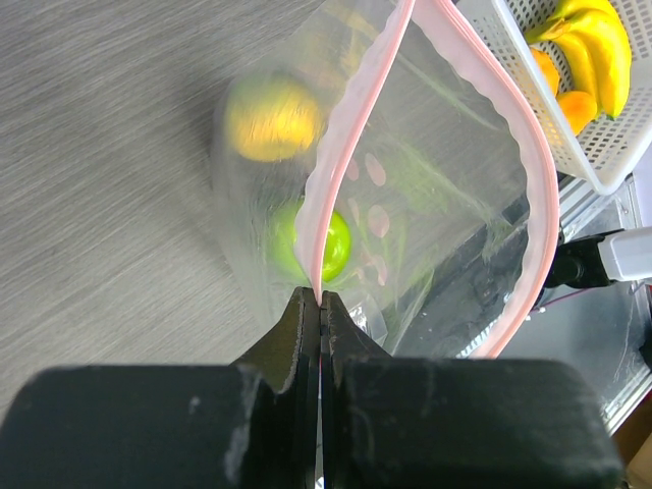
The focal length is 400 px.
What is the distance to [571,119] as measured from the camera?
538 mm

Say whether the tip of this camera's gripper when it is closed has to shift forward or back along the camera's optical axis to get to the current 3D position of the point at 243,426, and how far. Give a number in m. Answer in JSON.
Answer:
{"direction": "back", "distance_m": 0.116}

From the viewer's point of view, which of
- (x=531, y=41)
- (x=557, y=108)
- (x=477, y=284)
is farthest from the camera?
(x=477, y=284)

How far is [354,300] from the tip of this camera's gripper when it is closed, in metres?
0.35

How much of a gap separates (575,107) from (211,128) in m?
0.48

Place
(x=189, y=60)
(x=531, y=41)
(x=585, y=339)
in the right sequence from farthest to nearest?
(x=585, y=339), (x=531, y=41), (x=189, y=60)

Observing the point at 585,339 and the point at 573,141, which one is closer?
the point at 573,141

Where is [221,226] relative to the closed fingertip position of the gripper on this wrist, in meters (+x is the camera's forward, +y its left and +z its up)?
(0.265, 0.106, 0.039)

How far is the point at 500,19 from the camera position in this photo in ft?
1.33

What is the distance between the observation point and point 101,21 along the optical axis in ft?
1.11

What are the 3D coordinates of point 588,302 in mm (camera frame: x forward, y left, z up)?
(730, -482, -102)

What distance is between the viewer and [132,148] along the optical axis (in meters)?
0.37

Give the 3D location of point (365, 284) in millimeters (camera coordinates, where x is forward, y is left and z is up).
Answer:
(503, -48, -48)

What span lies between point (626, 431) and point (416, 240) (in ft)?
3.35

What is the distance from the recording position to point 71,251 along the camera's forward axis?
35.9cm

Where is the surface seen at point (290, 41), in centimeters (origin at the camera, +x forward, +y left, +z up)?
(41.0, 3.7, 21.2)

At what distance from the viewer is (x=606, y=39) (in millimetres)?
523

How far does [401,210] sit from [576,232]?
369 millimetres

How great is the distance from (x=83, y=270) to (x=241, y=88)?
9.04 inches

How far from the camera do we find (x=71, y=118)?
342mm

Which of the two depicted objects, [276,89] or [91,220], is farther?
[276,89]

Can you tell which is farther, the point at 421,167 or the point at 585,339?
the point at 585,339

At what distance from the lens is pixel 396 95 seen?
47.4 centimetres

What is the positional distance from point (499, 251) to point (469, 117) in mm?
200

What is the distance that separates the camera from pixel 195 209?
40.0cm

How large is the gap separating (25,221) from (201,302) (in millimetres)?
169

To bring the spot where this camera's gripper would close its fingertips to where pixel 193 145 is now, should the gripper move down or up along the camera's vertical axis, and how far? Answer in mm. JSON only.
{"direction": "up", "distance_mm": 117}
